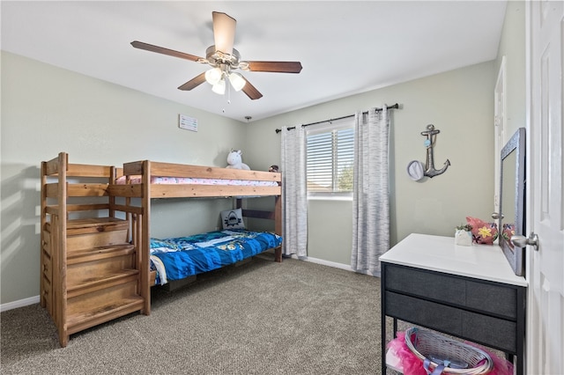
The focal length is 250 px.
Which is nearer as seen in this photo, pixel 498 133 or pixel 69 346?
pixel 69 346

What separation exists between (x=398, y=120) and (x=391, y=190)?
83cm

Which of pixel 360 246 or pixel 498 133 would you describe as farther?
pixel 360 246

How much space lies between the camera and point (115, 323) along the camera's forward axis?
6.61 ft

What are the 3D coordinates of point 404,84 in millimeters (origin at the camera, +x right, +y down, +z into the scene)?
(1426, -1201, 2883)

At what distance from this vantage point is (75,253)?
1.91 meters

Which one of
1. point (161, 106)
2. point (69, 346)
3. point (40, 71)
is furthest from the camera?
point (161, 106)

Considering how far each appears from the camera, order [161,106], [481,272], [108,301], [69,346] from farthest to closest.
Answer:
[161,106] → [108,301] → [69,346] → [481,272]

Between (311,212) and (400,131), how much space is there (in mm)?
1596

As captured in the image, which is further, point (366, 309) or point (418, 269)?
point (366, 309)

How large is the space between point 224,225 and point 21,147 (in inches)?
97.2

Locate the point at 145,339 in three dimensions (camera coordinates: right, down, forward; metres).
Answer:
(-0.99, 1.10, 1.81)

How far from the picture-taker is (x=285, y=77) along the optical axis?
109 inches

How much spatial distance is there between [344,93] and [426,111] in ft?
3.30

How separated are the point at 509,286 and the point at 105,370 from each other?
7.21 feet

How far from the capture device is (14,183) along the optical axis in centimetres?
229

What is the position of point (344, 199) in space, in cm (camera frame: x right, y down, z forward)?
(85, 16, 340)

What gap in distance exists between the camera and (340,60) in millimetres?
2396

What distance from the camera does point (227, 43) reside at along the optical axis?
5.96ft

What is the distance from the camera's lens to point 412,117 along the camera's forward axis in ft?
9.29

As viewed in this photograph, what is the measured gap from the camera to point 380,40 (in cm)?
207

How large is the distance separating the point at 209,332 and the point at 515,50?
2.72 metres

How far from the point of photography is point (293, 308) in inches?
89.6
